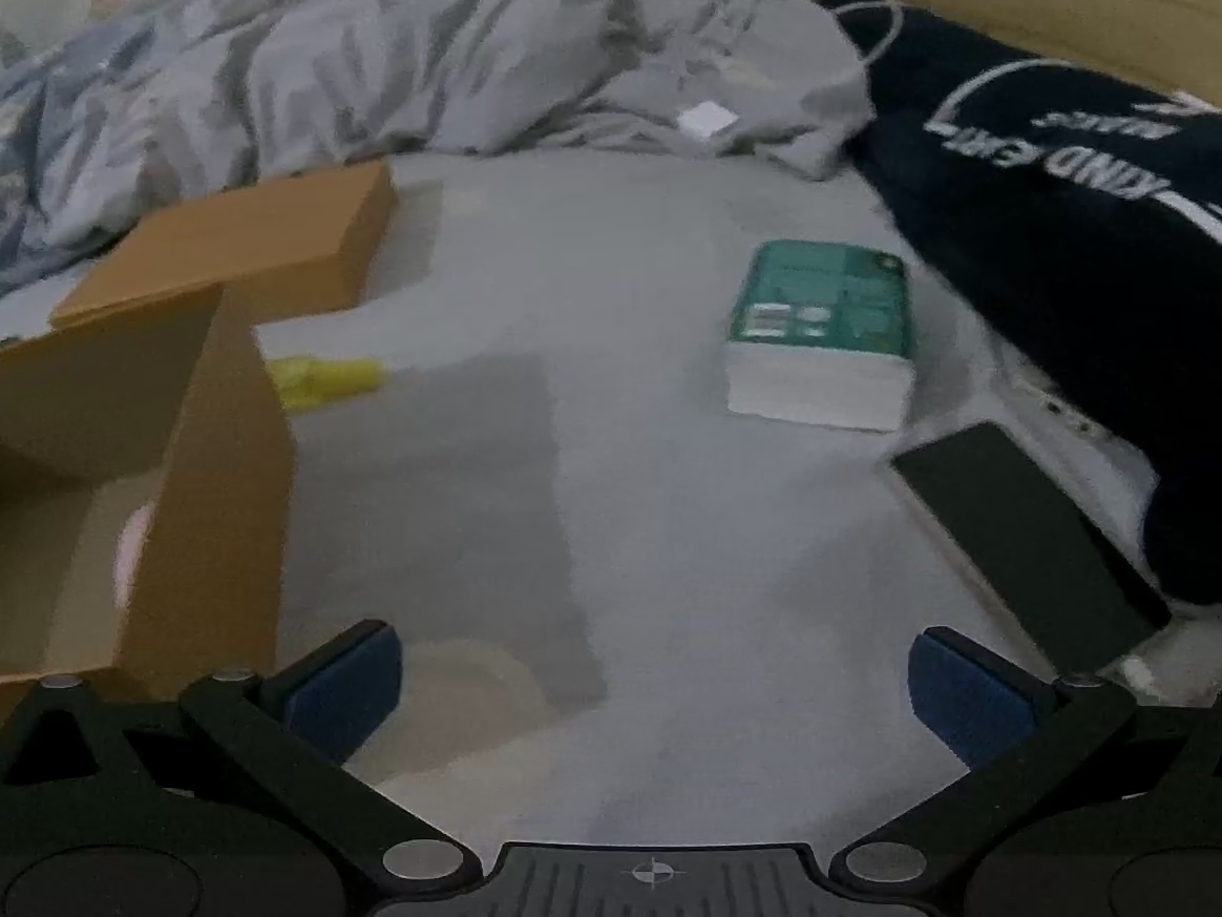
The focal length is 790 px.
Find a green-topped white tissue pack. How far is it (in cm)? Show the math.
Position in the image: (818, 337)
Opposite edges: (730, 322), (915, 345)
Apparent size = √((915 − 730)² + (345 − 322)²) = 186 px
True size ≈ 9.8 cm
Distance from the camera = focal length × true size / apparent size = 790 × 9.8 / 186 = 41.6 cm
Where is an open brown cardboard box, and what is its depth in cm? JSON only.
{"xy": [36, 474], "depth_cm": 38.7}
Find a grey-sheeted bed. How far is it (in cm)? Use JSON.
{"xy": [666, 285], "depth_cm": 56.3}
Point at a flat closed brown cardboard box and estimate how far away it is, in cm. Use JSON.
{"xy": [246, 253], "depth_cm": 57.4}
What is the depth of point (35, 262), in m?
0.73
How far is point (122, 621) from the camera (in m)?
0.20
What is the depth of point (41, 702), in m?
0.07
